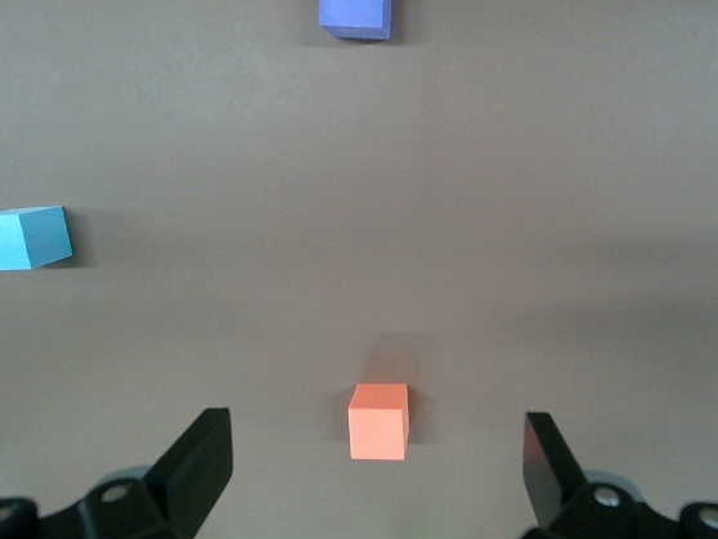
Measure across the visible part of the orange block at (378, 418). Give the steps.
Physical size ≈ 8.4 cm
Edge pixels: (378, 383), (378, 459)
Size in pixels = 459 − 383 = 76 px
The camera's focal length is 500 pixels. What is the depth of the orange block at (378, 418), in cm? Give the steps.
Distance = focal length × physical size / size in pixels = 500 × 8.4 / 76 = 55.3 cm
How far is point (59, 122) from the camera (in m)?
0.56
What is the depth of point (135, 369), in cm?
61.6
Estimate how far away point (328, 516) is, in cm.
64.5
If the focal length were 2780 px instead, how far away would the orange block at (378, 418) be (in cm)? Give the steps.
Distance = focal length × physical size / size in pixels = 2780 × 8.4 / 76 = 307.3 cm
